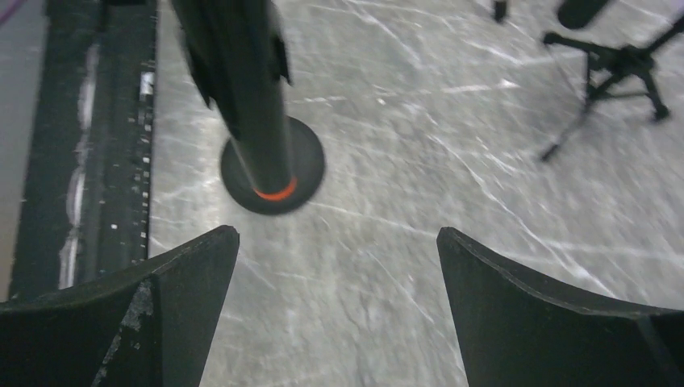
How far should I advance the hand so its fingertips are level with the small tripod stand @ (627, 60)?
Around 24.8 cm to go.
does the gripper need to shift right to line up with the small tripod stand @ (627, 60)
yes
